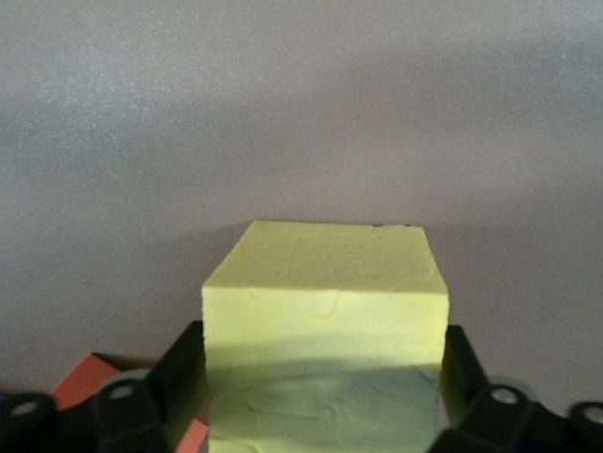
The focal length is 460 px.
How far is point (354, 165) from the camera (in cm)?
16.9
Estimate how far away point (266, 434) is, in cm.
12.5
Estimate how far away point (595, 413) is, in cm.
10.1
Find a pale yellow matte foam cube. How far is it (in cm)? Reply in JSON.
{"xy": [326, 314], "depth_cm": 11.8}
